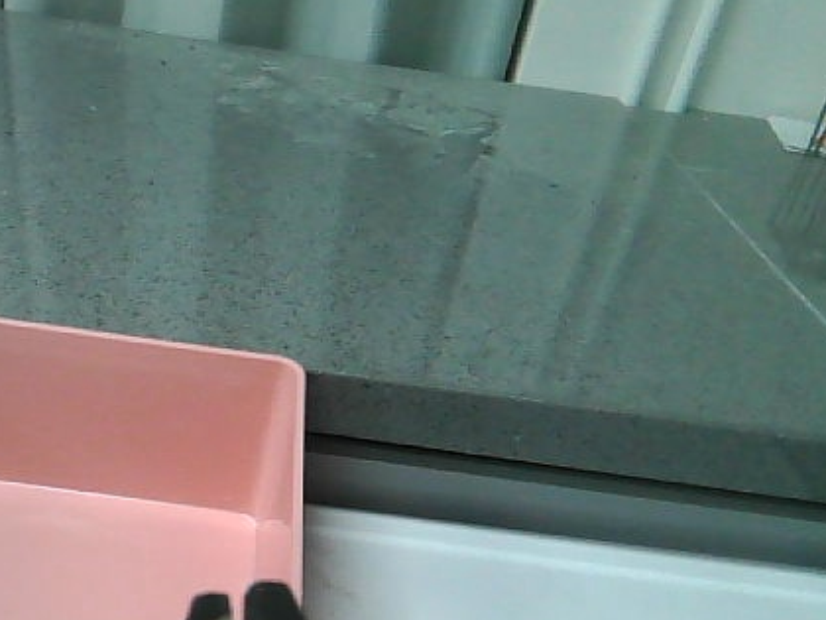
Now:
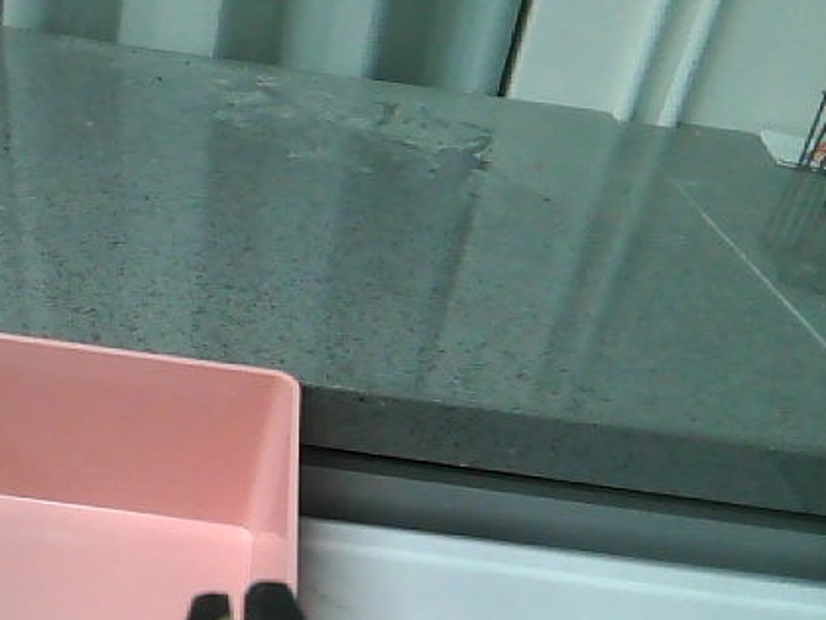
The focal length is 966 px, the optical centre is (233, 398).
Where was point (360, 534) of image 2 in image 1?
[365, 521]
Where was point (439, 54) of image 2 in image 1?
[445, 38]
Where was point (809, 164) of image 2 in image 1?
[818, 150]
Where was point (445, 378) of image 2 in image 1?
[451, 365]
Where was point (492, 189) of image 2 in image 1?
[498, 175]
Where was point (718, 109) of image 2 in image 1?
[727, 95]
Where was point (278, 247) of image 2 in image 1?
[283, 232]
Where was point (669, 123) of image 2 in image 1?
[677, 108]
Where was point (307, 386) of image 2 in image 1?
[312, 372]
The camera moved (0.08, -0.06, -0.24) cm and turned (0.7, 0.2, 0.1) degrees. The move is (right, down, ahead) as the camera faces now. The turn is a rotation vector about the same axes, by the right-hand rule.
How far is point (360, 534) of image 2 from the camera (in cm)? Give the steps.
Match in image 1: (365, 521)
Lens distortion: small
Without the rotation = (365, 521) rotated by (-0.7, -0.2, -0.1) degrees = (362, 533)
Shift in x = 362 - 360 = 2 px, too small to triangulate
Depth ≈ 55.3 cm
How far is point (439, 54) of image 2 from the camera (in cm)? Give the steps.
Match in image 1: (445, 38)
Lens distortion: small
Without the rotation = (445, 38) rotated by (-0.7, -0.2, -0.1) degrees = (440, 51)
Shift in y = 51 - 54 = -3 px, too small to triangulate
Depth ≈ 103.5 cm
